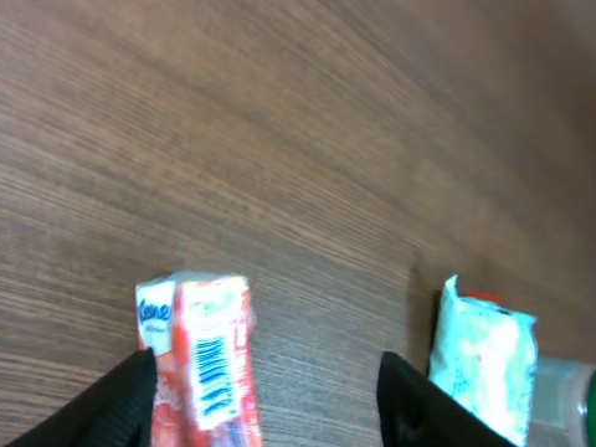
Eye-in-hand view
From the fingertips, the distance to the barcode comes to 0.045 m.
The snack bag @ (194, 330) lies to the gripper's left.
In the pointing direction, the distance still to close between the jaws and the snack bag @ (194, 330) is 0.031 m.
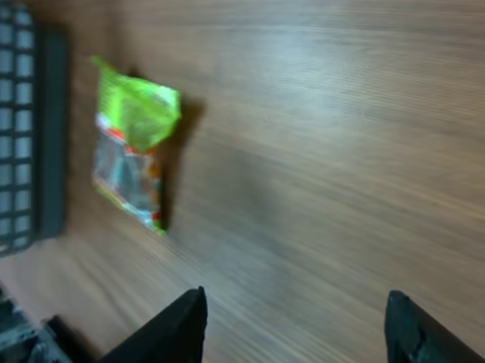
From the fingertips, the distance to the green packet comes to 0.312 m.
